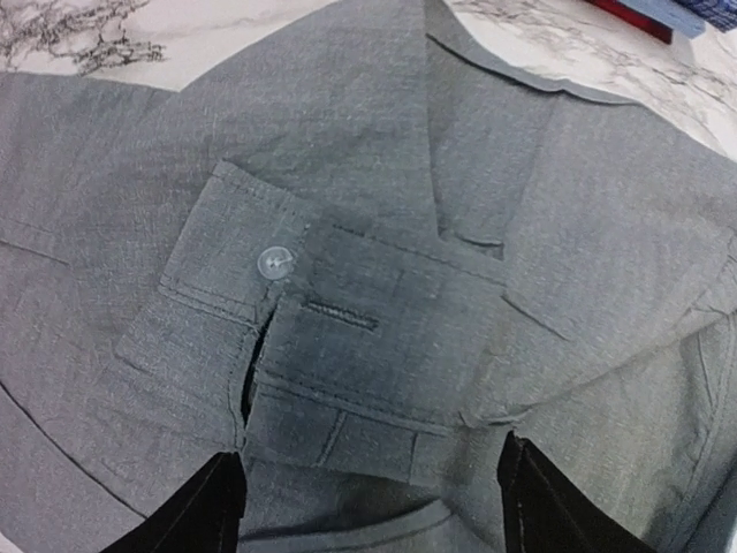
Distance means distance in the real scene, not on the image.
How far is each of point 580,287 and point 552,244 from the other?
20 millimetres

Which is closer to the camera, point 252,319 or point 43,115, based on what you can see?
point 252,319

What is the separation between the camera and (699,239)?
137mm

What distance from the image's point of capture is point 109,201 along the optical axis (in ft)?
0.480

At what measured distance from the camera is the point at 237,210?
0.446 ft

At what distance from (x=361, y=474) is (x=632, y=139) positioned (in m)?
0.184

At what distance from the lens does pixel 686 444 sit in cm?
13.2

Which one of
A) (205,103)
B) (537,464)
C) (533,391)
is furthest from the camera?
(205,103)

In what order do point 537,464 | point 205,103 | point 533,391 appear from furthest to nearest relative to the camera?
1. point 205,103
2. point 533,391
3. point 537,464

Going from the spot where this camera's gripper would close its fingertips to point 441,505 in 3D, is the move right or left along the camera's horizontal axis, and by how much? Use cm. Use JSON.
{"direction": "right", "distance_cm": 3.0}

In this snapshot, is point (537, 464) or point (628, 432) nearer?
point (537, 464)

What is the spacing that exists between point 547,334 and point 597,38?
180mm

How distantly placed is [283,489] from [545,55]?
23.5 cm

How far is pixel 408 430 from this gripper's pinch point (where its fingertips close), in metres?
0.035

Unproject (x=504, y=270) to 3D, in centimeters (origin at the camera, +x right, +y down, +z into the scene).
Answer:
(5.3, -0.1, 13.8)

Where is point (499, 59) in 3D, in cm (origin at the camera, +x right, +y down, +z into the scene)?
(6.8, -10.4, 16.7)

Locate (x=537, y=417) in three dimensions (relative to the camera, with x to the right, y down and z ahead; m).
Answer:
(0.071, 0.058, 0.141)

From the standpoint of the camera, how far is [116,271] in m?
0.141

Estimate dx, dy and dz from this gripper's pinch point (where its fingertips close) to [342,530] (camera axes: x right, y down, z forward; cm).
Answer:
(-0.7, 4.7, 3.7)

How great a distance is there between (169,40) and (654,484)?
325 millimetres

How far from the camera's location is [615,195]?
0.145 meters

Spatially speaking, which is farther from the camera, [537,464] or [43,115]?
[43,115]

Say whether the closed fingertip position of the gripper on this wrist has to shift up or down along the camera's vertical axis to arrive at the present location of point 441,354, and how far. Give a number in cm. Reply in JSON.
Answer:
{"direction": "up", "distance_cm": 2.5}

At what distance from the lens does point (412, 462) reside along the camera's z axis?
125 millimetres

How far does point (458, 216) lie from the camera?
5.92 inches

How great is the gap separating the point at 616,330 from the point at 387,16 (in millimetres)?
154

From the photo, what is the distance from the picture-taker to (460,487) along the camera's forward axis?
133 mm
